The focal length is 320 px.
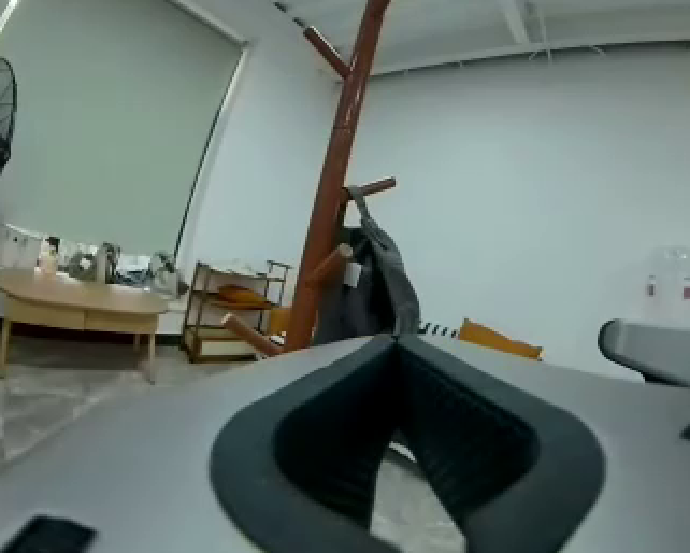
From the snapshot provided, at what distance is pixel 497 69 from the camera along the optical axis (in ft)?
6.281

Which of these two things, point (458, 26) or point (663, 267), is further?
point (458, 26)

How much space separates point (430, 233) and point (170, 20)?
2.556 metres

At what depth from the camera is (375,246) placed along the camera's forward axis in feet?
1.343

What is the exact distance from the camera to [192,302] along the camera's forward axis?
2440 mm

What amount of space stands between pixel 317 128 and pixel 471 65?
61.72 inches

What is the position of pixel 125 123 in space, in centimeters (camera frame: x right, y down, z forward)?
(-159.8, -96.9, 194.2)

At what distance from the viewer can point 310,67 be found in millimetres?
2619

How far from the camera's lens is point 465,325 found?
2.030 m

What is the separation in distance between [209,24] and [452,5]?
193.2cm

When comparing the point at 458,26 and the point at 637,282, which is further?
the point at 458,26

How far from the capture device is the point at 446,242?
217.1 centimetres

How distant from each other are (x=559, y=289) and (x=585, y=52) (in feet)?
5.409

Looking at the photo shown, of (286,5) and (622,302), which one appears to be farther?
(286,5)

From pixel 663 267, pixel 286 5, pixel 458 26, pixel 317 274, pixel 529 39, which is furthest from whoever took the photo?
pixel 286 5

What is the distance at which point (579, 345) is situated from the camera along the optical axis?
1.589 metres

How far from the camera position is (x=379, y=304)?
43.3cm

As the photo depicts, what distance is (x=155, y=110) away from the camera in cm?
204.5

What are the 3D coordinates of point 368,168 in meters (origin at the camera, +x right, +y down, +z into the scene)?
(0.192, -0.911, 2.659)

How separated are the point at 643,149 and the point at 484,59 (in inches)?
54.89

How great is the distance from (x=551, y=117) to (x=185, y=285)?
2.870 meters

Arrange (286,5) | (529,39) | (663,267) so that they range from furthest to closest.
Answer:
(286,5)
(529,39)
(663,267)

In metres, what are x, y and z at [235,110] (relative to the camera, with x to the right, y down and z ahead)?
(-0.911, -1.258, 2.304)
